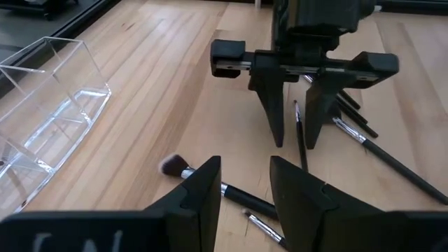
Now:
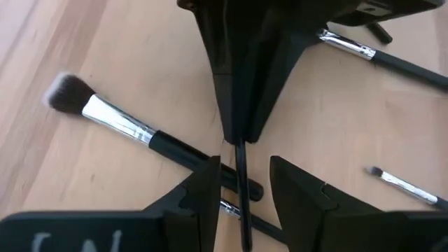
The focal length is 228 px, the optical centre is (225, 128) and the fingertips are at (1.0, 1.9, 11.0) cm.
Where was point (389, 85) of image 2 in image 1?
[377, 163]
